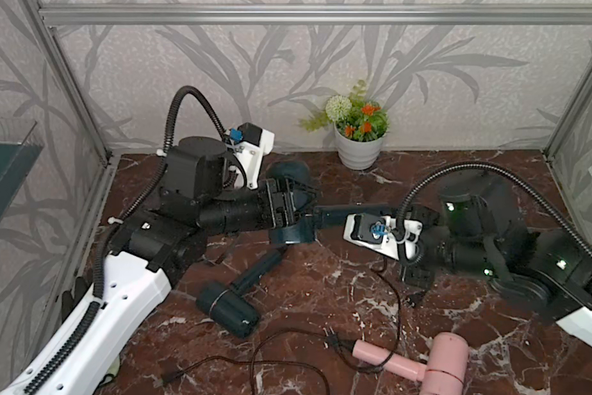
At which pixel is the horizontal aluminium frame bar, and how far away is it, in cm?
(271, 15), 98.3 cm
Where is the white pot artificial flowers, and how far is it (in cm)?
(361, 126), 107.0 cm
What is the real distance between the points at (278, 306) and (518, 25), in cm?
77.8
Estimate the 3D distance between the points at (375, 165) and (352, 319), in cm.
41.9
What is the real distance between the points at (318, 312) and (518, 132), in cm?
72.3
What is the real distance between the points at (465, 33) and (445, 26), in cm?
5.0
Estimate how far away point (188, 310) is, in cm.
95.0
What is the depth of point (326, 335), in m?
0.895
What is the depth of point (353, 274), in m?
1.008
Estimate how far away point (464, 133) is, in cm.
124.2
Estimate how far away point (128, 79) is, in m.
1.095
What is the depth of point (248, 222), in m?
0.614
